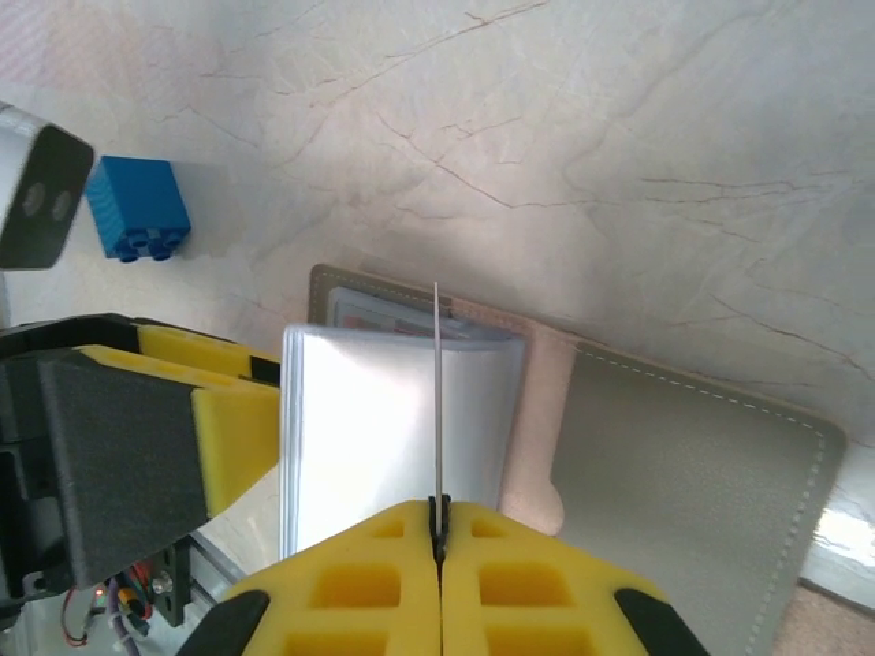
Is the small blue studded block @ (137, 208) small enough across to fit a 70 millimeters opening? True or false? Answer: true
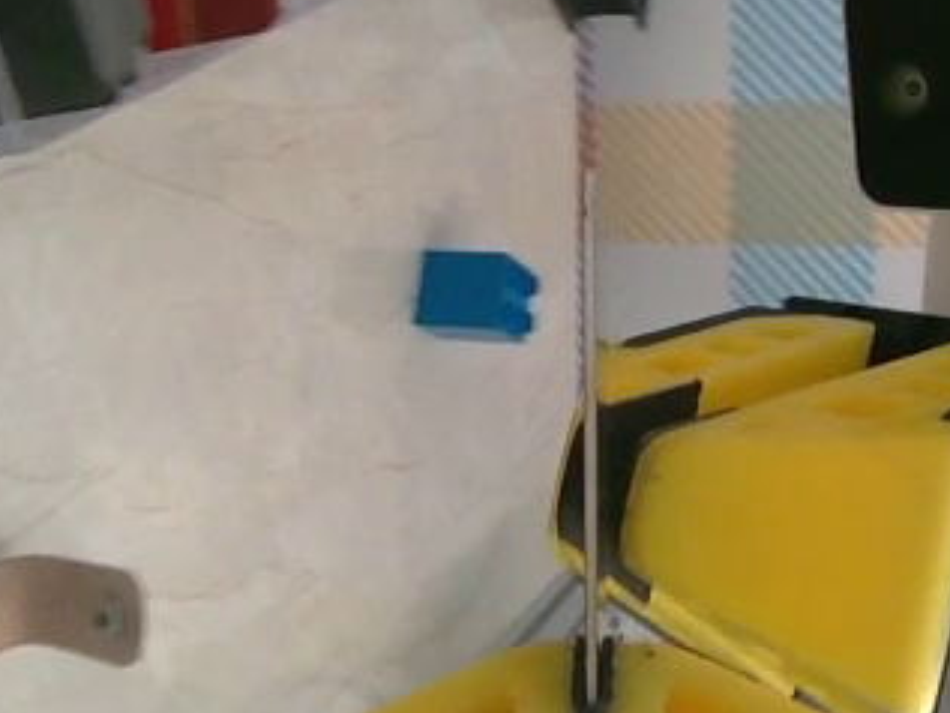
Is the blue block @ (475, 292) small enough across to fit a 20 millimeters opening? True or false? Answer: false
